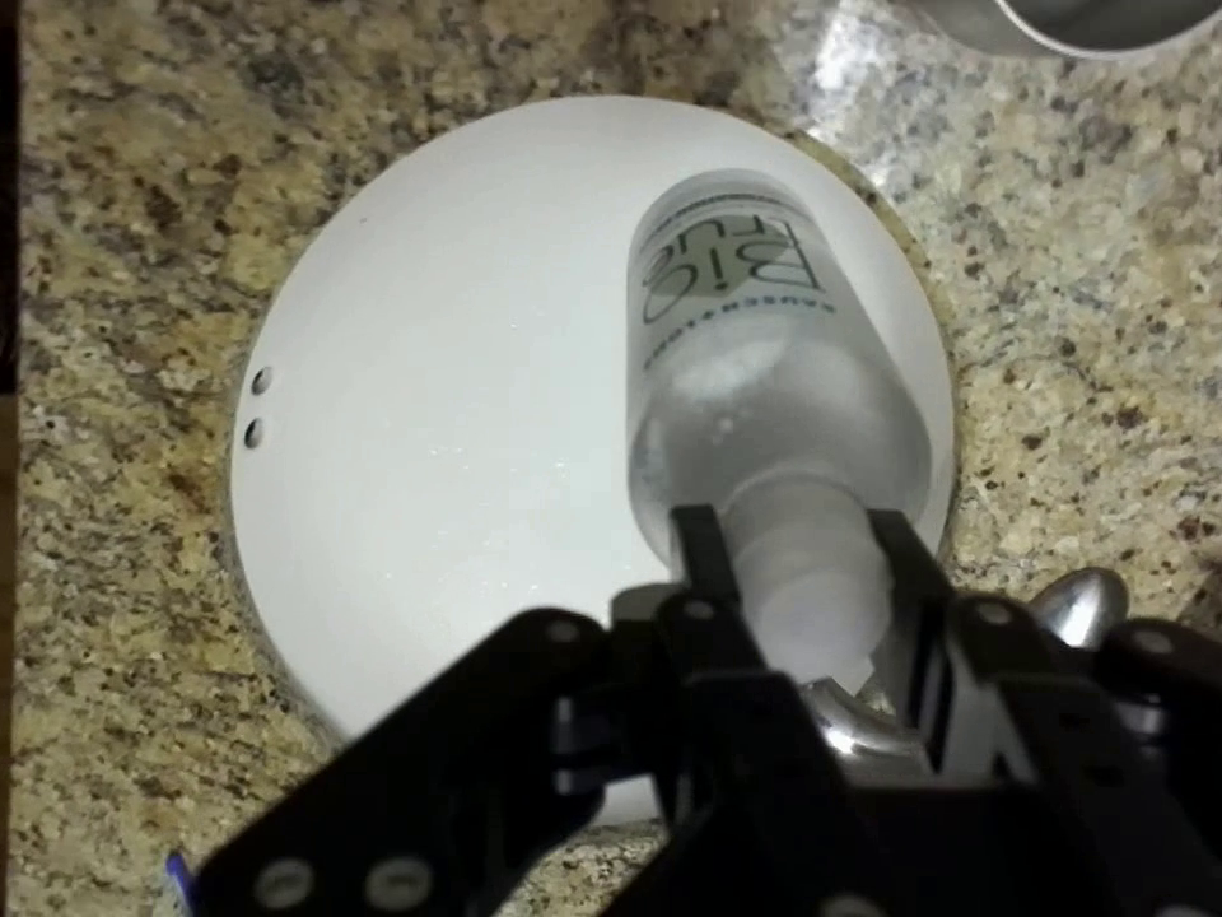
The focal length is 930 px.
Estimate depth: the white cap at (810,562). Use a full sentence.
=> From where the picture was taken, the white cap at (810,562) is about 13.8 centimetres away.
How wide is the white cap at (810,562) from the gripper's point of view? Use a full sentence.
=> The real-world width of the white cap at (810,562) is close to 2.3 centimetres.
